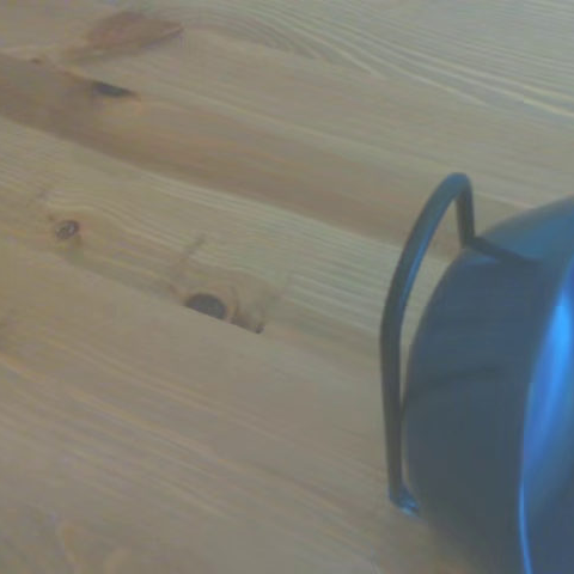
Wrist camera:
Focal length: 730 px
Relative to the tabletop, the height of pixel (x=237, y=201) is 0 mm.
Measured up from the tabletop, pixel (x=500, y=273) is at 105 mm.
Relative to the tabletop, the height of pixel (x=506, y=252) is 103 mm.
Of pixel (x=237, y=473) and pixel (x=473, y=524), pixel (x=473, y=524) is higher.
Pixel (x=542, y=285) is 113 mm above the tabletop.
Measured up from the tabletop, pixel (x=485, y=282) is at 103 mm.
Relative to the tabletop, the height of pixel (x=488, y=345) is 108 mm.
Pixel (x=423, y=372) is 94 mm above the tabletop.
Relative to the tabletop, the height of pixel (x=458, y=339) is 101 mm.
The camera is 270 mm above the tabletop.
